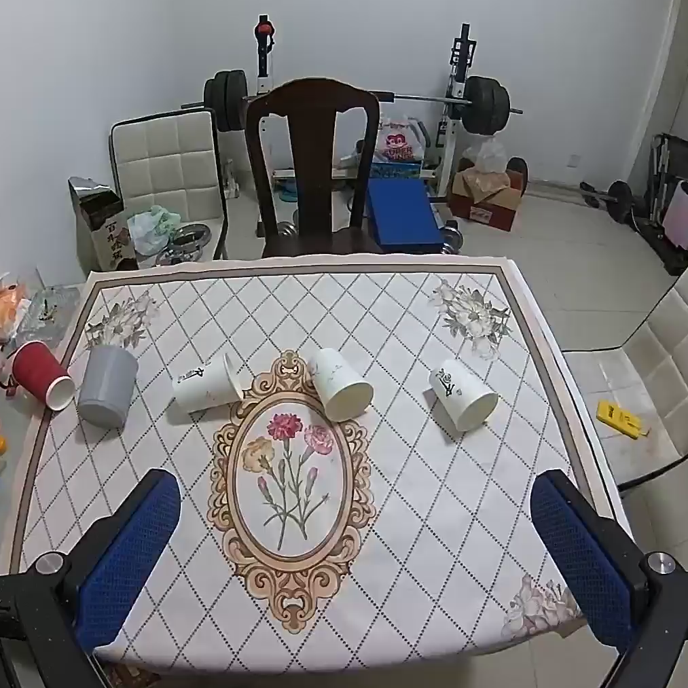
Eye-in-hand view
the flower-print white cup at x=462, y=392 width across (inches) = 2.4
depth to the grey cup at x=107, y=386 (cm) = 51.0
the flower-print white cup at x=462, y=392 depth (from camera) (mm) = 543
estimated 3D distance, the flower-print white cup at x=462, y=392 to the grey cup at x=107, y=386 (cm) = 48.9
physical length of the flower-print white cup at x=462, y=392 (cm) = 10.0
